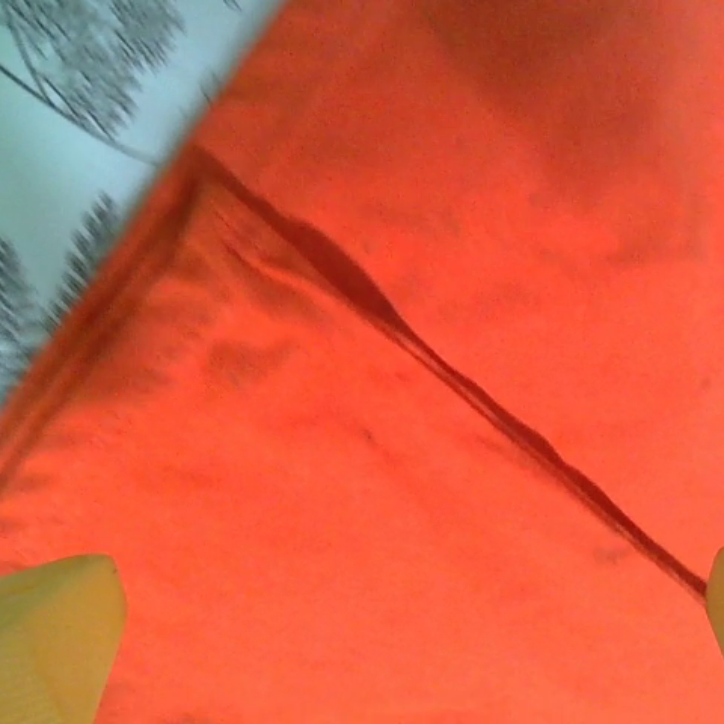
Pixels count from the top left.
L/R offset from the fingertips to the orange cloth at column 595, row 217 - 5.6 cm right.
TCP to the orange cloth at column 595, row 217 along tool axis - 11.0 cm.
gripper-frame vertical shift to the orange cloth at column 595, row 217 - 3.4 cm up.
